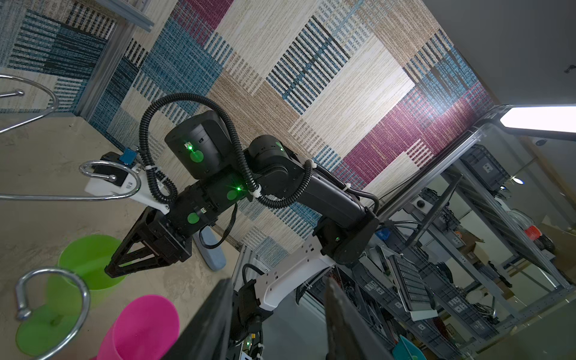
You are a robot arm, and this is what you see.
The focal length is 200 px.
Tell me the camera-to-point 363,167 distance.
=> approx. 711mm
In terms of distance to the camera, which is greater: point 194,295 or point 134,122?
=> point 134,122
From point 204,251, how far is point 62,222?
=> approx. 329mm
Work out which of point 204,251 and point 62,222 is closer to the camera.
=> point 62,222
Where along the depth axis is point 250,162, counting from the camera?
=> approx. 294mm
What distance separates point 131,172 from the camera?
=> approx. 237mm
